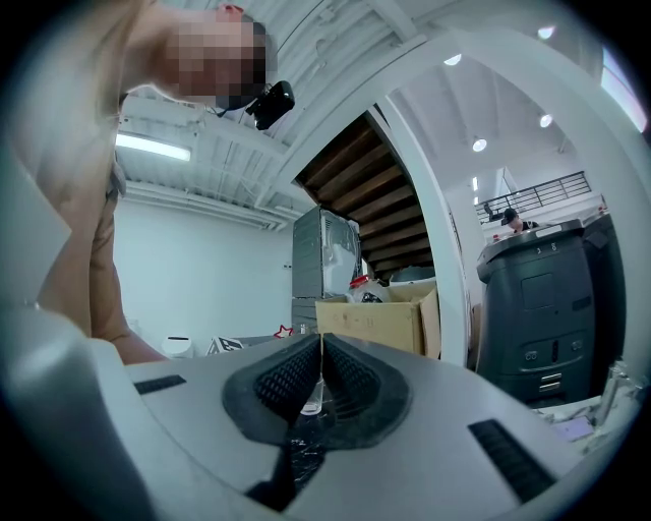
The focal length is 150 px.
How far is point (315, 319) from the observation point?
4.024 ft

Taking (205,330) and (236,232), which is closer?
(205,330)

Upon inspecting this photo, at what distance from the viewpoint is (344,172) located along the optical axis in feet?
6.009

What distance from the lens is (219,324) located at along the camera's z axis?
7.520 feet

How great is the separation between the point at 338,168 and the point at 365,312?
73.70 inches

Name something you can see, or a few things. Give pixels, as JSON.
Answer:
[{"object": "small red star", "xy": [282, 331]}]

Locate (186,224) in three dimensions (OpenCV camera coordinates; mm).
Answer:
(-2556, -632, 2254)

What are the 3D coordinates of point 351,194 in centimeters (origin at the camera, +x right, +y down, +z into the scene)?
(37.8, -88.4, 202.3)

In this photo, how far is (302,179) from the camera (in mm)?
2132

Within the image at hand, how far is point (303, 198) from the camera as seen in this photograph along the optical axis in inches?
93.84

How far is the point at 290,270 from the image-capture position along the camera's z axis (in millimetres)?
3416

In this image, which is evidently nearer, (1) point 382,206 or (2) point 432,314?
(2) point 432,314

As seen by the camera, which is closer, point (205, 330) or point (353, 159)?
point (353, 159)

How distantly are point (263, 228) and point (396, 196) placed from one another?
2590 millimetres

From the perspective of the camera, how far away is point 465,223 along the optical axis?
1.497 m

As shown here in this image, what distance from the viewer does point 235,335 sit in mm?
2411

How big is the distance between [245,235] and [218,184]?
1.121m

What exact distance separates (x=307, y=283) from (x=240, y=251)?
2118 mm
